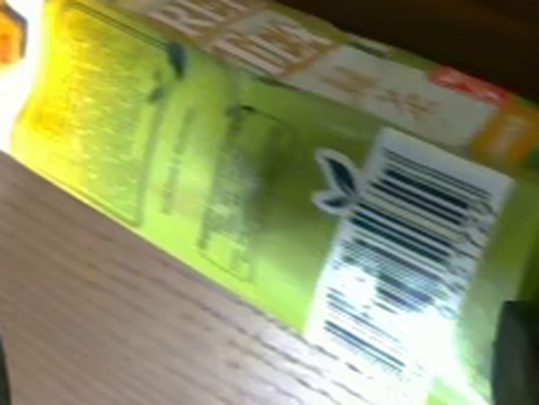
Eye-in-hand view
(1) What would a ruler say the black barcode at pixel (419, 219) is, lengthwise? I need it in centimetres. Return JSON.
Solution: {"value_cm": 3.3}
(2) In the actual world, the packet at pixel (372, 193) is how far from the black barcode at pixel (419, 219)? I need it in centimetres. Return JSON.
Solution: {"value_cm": 0.8}
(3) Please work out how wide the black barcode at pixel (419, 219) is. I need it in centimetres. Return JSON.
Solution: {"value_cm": 2.0}
